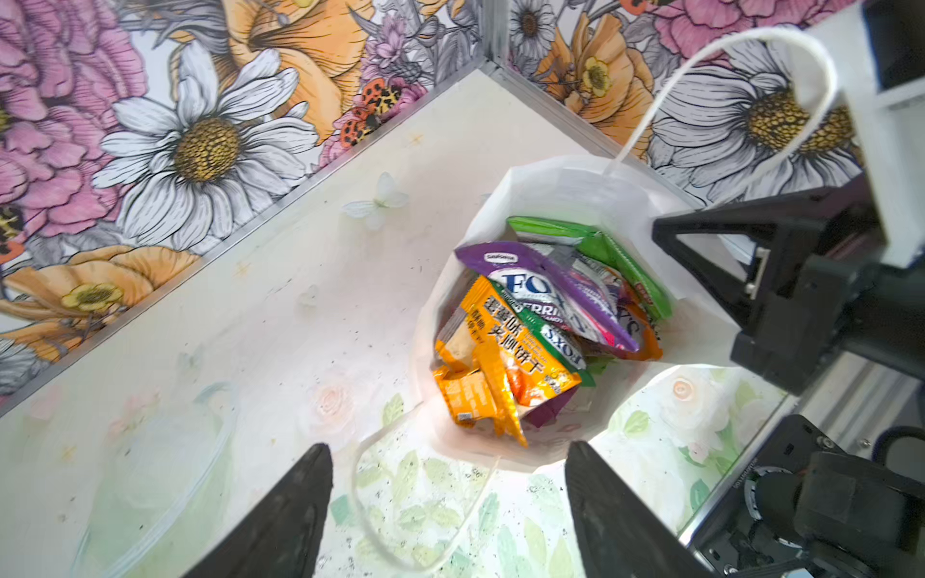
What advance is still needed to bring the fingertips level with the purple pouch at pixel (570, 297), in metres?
0.128
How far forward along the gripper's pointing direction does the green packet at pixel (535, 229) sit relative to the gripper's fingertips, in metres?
0.231
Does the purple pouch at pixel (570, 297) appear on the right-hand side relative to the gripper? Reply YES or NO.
YES
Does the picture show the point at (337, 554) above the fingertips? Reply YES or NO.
NO
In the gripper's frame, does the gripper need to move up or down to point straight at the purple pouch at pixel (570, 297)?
down
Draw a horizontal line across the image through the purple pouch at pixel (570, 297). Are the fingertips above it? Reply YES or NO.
NO
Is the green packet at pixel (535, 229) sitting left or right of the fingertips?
right
